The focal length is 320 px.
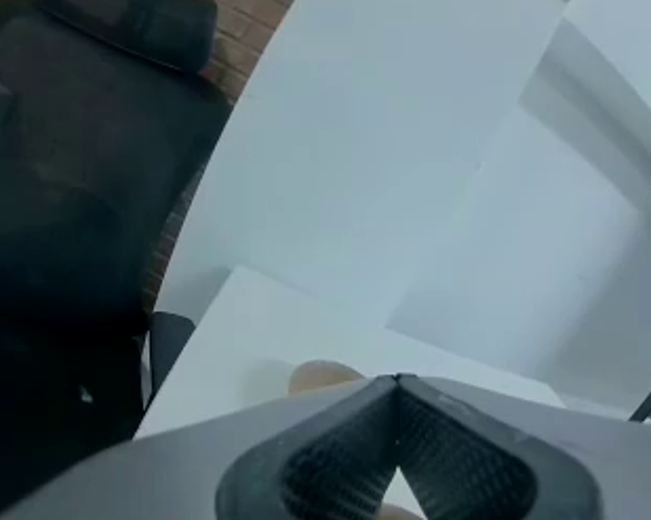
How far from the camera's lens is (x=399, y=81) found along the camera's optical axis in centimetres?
45.1

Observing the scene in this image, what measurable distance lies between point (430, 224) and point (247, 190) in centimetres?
32.1

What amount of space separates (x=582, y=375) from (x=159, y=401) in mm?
1287

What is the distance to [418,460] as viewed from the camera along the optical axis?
0.308 feet

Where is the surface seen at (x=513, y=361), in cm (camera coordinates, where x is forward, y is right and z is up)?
(87.4, 57.3, -33.5)

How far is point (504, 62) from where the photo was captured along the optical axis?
0.421 m

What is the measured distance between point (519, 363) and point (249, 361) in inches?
34.78

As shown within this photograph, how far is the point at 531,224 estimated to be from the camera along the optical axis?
0.706m

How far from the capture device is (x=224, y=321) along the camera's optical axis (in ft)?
1.370

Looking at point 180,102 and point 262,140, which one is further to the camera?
point 180,102

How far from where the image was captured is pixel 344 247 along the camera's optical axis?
556mm

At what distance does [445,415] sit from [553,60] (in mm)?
854

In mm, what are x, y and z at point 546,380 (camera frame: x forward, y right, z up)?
(911, 742, -443)

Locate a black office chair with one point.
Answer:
[47, 236]

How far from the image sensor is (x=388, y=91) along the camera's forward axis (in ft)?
1.504

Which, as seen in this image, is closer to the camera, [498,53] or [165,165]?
[498,53]

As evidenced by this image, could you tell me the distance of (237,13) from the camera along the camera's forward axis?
58.2cm

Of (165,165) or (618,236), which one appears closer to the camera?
(165,165)
